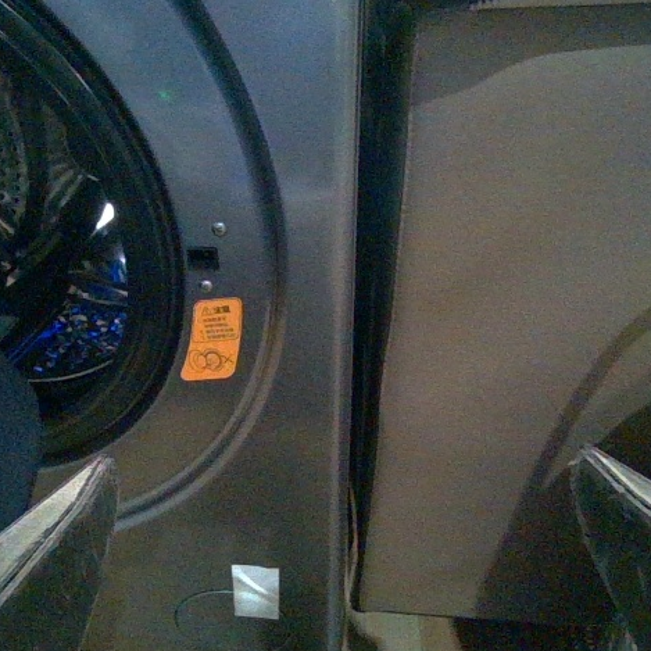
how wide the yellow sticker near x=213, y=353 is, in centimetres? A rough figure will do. 3cm
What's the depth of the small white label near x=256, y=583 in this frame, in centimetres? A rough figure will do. 46cm
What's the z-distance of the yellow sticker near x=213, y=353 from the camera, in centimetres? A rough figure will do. 36cm
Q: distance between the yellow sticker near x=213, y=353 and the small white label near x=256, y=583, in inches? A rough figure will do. 9in
